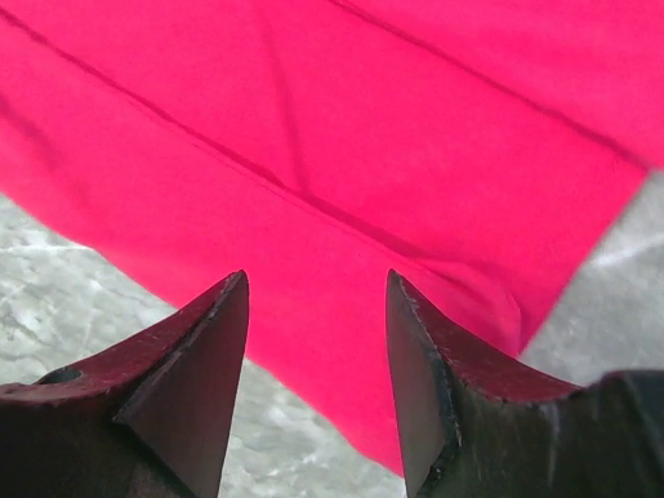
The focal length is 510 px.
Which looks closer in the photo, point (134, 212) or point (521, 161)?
point (521, 161)

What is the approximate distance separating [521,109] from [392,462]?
0.164 m

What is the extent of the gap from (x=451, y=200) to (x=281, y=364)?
0.105 metres

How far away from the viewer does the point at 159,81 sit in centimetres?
23.9

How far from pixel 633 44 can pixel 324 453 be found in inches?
8.78

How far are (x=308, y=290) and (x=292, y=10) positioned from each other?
12.7 centimetres

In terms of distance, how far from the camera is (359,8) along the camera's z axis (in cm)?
21.6

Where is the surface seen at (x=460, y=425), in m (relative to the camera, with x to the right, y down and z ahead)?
(0.016, 0.021, 0.062)

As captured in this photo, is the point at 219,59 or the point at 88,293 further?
the point at 88,293

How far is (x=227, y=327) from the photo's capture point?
124mm

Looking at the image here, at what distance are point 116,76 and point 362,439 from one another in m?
0.207

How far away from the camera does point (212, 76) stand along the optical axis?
234 millimetres

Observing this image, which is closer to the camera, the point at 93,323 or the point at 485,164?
the point at 485,164

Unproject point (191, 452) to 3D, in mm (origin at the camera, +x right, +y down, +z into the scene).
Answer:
(-26, 37, 95)

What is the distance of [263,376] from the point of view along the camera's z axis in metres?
0.246

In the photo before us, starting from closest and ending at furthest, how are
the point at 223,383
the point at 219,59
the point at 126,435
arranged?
the point at 126,435 → the point at 223,383 → the point at 219,59

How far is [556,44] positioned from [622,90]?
32 millimetres

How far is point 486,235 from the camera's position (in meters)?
0.221

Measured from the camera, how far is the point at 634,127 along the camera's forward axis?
0.198m

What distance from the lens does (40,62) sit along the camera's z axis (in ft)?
0.803

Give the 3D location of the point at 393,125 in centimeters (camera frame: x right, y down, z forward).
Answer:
(2.8, -5.5, 22.3)

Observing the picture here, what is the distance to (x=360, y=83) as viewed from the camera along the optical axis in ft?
0.735

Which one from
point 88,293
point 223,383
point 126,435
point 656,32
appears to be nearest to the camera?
point 126,435
